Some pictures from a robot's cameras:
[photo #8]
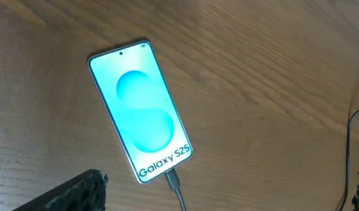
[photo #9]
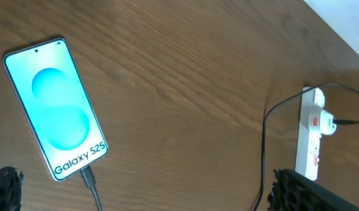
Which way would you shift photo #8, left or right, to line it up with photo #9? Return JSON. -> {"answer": "left"}
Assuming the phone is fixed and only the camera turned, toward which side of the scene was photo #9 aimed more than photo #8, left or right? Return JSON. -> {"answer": "right"}
